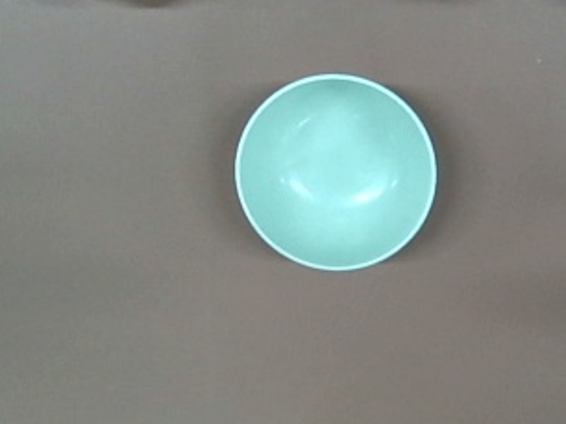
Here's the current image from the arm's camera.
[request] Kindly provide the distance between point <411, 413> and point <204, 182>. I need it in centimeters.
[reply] 25.2
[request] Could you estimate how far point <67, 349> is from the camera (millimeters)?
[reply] 609
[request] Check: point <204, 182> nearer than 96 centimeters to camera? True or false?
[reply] True.
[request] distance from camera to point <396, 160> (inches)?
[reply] 20.0
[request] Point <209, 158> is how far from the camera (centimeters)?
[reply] 55.2
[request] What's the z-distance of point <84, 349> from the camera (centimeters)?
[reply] 60.7
